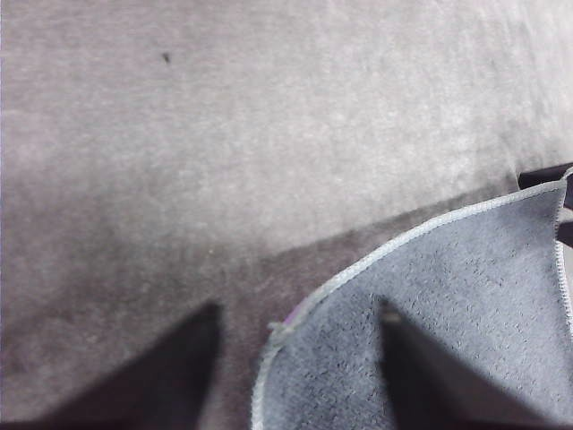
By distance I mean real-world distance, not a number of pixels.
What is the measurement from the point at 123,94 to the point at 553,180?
10.40 inches

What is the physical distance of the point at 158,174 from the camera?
0.130 metres

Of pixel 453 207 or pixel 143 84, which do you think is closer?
pixel 143 84

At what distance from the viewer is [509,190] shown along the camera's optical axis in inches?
10.34

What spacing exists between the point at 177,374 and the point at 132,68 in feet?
0.313

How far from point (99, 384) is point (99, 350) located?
40mm

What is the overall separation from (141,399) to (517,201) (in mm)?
255

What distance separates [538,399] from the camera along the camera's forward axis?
0.810ft

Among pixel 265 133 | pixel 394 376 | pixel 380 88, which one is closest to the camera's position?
pixel 394 376

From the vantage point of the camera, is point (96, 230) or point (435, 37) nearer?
point (96, 230)

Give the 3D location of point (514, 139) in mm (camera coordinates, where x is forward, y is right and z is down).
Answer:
(276, 146, -51)

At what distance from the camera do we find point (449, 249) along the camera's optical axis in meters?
0.215

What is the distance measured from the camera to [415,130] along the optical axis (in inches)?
8.39

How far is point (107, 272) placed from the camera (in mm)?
117

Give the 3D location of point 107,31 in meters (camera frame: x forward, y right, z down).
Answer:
(0.127, -0.059, -0.057)

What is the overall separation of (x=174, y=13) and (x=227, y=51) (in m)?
0.022

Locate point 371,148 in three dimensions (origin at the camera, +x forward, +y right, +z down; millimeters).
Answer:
(191, 34, -31)

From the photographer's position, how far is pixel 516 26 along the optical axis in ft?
0.997

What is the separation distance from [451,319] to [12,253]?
0.618ft

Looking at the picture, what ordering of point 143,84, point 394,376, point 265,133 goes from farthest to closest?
point 265,133
point 143,84
point 394,376

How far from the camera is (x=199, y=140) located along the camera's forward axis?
0.140 m

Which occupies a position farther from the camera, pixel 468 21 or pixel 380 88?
pixel 468 21

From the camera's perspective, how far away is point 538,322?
26.0 centimetres
